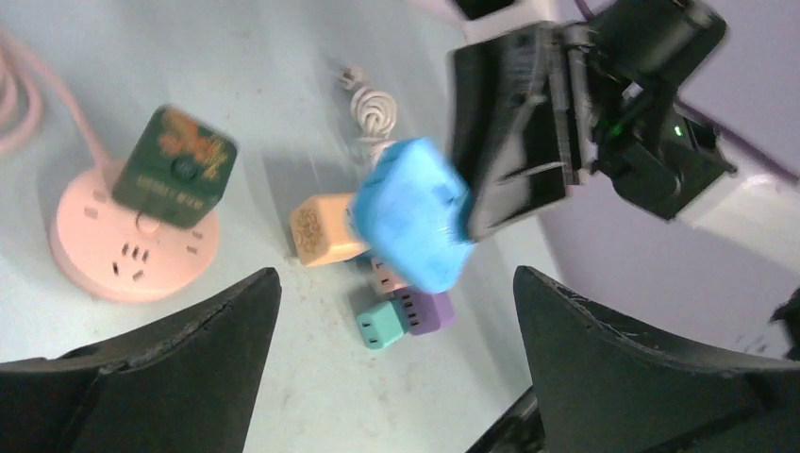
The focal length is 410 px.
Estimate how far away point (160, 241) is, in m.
0.28
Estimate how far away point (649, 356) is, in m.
0.07
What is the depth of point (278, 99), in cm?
44.6
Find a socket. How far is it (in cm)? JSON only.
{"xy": [131, 259], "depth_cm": 26.5}
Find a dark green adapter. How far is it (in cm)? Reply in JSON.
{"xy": [171, 184], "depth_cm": 24.8}
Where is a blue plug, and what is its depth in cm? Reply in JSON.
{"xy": [412, 197], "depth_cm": 17.6}
